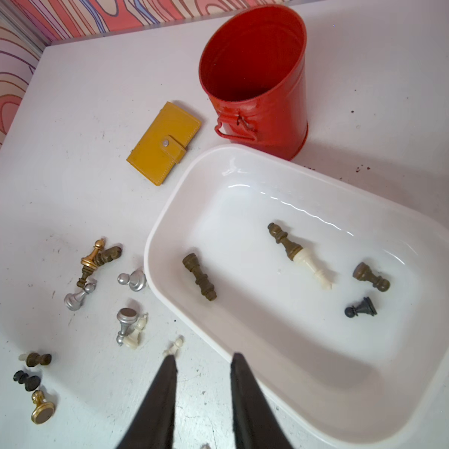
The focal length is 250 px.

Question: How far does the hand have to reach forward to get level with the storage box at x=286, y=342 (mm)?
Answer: 114

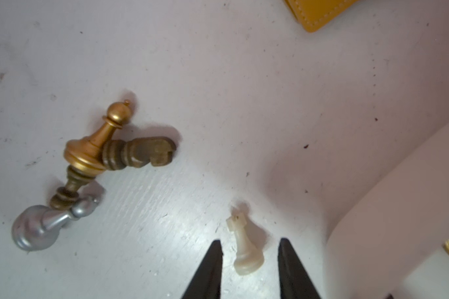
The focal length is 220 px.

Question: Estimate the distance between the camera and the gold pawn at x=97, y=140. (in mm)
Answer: 127

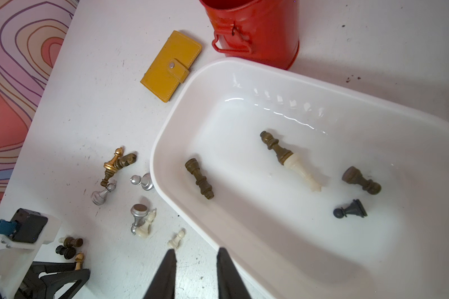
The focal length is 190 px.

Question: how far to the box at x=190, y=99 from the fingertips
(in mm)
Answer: 188

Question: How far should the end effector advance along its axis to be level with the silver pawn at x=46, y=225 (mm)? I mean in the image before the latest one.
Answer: 29

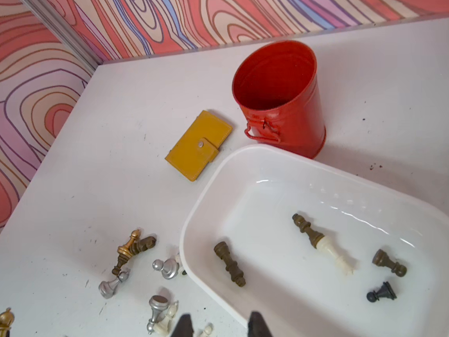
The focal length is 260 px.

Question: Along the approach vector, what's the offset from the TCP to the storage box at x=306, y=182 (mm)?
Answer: 218

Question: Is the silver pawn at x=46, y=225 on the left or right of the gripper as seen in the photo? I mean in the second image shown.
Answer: left

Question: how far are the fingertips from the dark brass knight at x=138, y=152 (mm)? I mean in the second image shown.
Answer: 82

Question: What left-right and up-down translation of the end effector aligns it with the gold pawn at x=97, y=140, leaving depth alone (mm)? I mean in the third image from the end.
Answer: left 90; up 24

